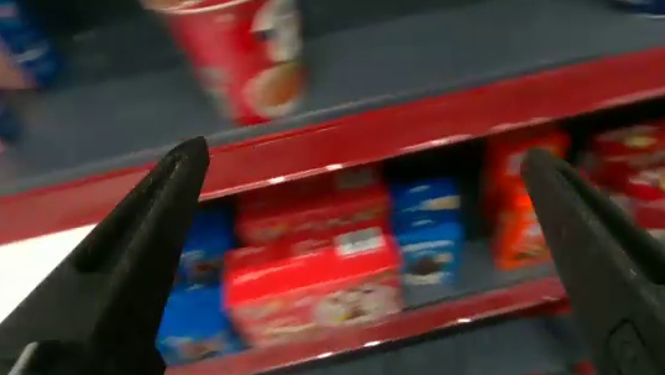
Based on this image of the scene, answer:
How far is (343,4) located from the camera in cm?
44.3

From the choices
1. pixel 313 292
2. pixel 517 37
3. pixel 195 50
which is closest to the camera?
pixel 195 50

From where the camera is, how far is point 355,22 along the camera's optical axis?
41.5cm

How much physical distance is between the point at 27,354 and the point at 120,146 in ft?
1.02

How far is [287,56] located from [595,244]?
0.26 metres

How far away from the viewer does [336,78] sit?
1.174 feet

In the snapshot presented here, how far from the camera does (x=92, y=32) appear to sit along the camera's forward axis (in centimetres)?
47.4

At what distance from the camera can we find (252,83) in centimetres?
29.8

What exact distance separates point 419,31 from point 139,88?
279 millimetres

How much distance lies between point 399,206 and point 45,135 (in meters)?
0.44

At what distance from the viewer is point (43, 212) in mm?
325

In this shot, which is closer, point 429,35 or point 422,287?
point 429,35

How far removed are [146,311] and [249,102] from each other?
0.788 ft

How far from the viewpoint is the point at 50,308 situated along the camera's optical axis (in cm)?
7.1

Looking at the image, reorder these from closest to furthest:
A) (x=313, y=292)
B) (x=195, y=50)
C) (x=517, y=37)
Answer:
(x=195, y=50) < (x=517, y=37) < (x=313, y=292)

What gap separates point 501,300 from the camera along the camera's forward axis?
2.186 feet

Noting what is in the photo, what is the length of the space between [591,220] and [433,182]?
529 millimetres

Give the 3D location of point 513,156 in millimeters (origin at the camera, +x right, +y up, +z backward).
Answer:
(265, 45, -587)

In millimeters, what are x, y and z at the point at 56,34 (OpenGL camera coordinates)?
(-334, 186, -481)

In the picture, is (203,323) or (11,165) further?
(203,323)

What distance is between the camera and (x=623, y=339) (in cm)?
8.2

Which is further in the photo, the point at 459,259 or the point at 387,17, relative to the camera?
the point at 459,259

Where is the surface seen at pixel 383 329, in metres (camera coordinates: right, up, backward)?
(0.085, -0.232, -0.666)
